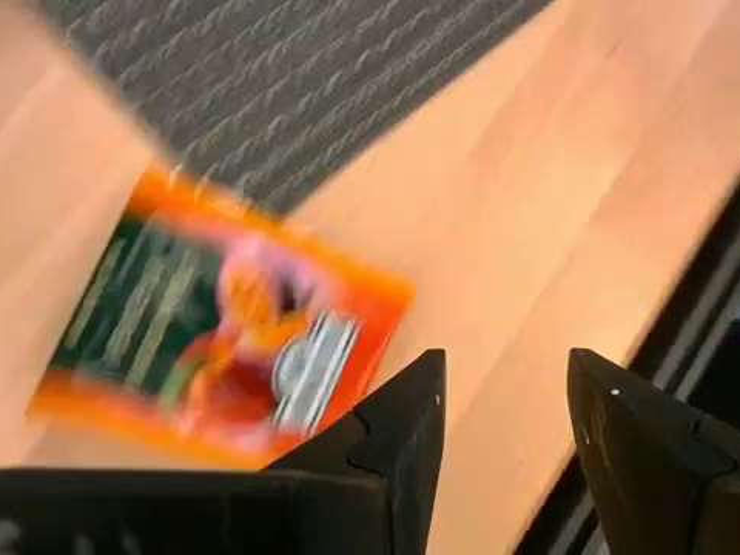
left shift needed to align gripper with the orange sachet at (219, 347)? Return a boolean. true
Looking down the gripper's axis, how far ahead of the tips is the orange sachet at (219, 347)? 1.0 in
